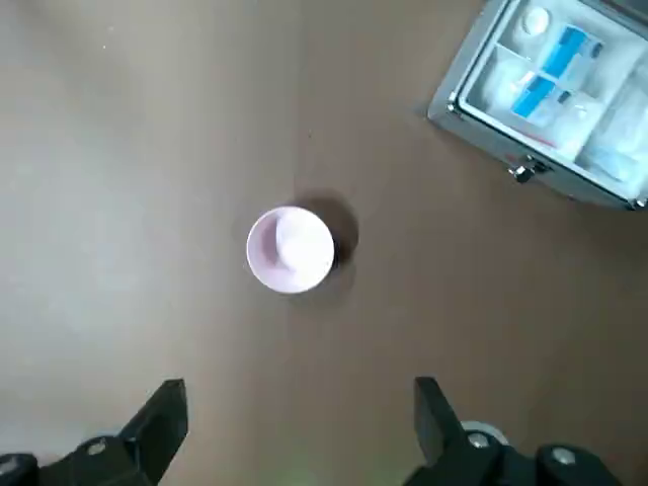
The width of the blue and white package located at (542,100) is 48 mm.
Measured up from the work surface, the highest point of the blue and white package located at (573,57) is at 120 mm.
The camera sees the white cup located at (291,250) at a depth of 580 mm.
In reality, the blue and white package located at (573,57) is 44 mm wide.
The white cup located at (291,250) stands 32 mm high.
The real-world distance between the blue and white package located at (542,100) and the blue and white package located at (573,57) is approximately 48 mm.
